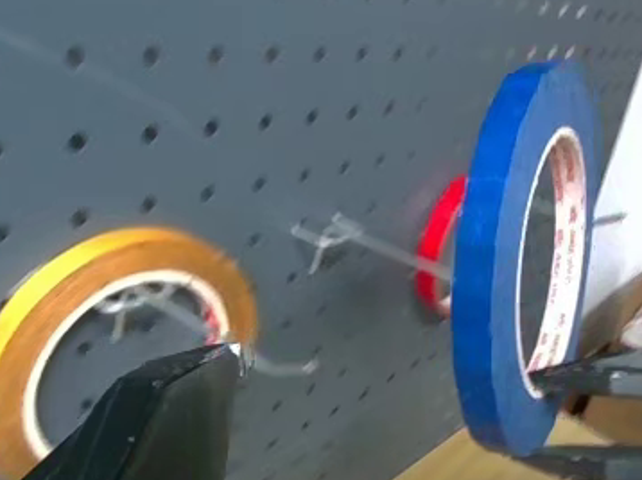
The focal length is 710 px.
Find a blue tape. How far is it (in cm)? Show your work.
Pixel: (542, 97)
Opposite edges: (495, 449), (547, 65)
Apparent span = √((547 − 495)² + (449 − 65)²) = 388 px
True span ≈ 10.1 cm
Distance = focal length × true span ÷ apparent span = 710 × 10.1 ÷ 388 = 18.5 cm
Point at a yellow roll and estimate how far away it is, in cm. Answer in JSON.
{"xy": [121, 258], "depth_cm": 21.8}
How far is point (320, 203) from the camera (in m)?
0.30
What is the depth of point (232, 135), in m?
0.24
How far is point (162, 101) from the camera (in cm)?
21.7
